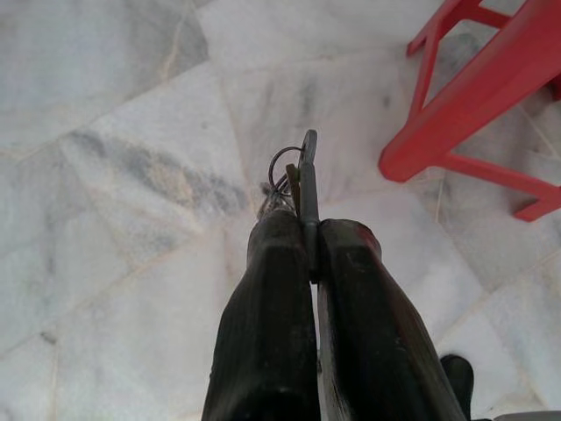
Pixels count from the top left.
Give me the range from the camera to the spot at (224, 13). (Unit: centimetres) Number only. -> 79.3
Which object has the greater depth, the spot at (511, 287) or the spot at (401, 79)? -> spot at (401, 79)
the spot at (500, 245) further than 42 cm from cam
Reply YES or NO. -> YES
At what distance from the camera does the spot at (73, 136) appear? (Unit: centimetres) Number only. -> 71.0
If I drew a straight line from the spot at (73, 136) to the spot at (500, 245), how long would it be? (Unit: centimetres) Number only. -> 88.1
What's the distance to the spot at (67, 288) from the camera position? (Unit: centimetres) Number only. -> 64.2
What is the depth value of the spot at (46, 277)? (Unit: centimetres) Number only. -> 64.4
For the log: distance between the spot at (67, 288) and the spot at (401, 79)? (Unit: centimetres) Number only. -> 79.8
